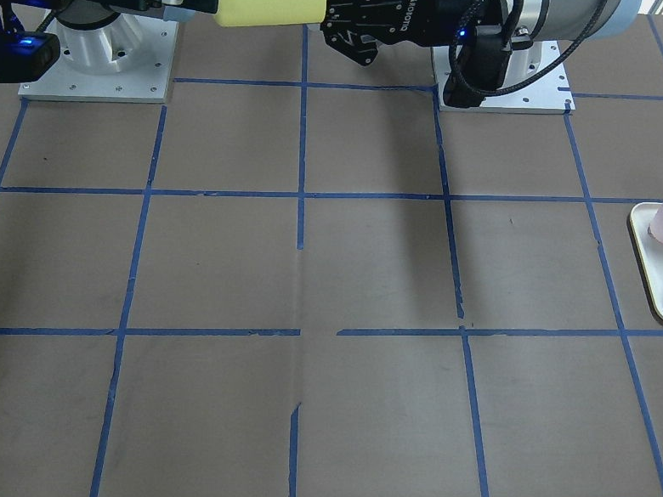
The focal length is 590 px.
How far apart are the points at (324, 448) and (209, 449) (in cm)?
14.8
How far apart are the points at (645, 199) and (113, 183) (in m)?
0.876
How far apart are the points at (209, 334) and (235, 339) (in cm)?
3.8
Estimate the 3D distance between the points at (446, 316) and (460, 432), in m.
0.167
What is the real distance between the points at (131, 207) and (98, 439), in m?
0.359
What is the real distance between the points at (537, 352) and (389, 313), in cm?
22.0
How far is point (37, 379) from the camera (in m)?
0.801
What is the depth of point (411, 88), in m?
1.091
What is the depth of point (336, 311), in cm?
87.0
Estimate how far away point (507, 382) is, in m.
0.830
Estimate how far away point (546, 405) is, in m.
0.817
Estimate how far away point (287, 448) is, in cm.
77.2
